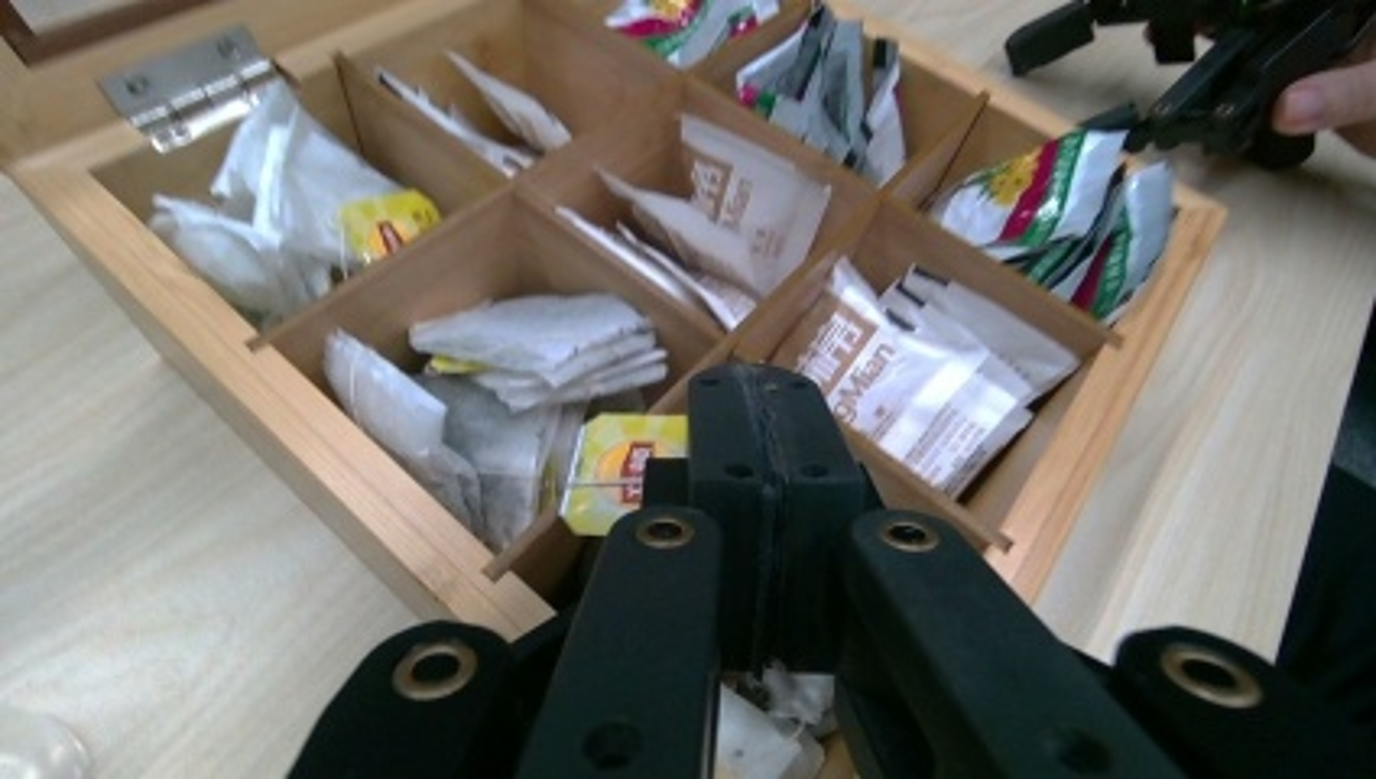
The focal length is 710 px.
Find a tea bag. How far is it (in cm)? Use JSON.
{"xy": [394, 410], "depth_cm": 14.1}
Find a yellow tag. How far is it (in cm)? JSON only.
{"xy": [384, 219], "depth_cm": 17.9}
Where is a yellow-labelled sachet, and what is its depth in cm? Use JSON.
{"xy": [624, 439], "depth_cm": 13.3}
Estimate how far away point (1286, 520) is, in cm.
24.3
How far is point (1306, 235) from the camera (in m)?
0.333
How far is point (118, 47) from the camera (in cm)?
16.8
